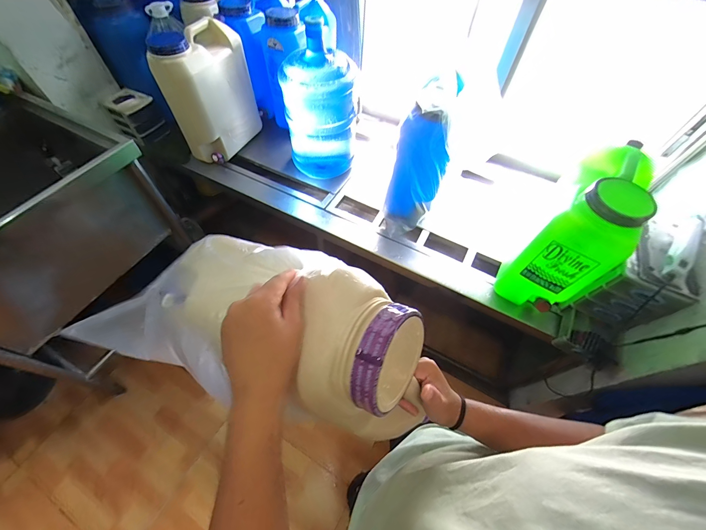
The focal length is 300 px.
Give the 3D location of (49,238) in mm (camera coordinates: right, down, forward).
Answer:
(-968, -84, 950)

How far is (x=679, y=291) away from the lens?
71.2cm

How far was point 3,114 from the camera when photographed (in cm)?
117.7

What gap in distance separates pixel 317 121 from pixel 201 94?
42.8cm

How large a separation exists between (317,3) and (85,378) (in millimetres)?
1816

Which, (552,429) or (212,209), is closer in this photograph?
(552,429)

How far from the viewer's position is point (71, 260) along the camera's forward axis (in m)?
1.037

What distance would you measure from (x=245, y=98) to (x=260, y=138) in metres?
0.204

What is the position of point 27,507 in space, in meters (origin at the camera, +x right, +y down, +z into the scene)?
(-1.351, 1.005, 1.238)

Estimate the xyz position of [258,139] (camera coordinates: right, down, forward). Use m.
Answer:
(-0.453, -0.602, 1.427)

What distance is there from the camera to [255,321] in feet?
0.890

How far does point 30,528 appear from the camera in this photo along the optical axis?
3.915 ft

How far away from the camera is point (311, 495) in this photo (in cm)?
127.5

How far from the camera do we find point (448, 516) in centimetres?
27.0

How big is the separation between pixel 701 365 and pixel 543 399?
68.5 cm

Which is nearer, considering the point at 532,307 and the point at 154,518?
the point at 532,307

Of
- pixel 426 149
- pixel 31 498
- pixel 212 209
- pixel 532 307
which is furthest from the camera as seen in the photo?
pixel 212 209

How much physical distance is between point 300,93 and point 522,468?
107.9 cm

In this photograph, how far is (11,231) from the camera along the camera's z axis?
0.860 m

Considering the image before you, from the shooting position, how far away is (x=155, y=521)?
1.179 meters

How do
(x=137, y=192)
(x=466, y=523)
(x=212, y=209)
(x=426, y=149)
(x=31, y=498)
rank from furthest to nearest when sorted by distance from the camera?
(x=212, y=209) > (x=31, y=498) > (x=137, y=192) > (x=426, y=149) > (x=466, y=523)

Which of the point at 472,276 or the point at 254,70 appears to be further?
the point at 254,70

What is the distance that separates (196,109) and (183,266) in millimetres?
880
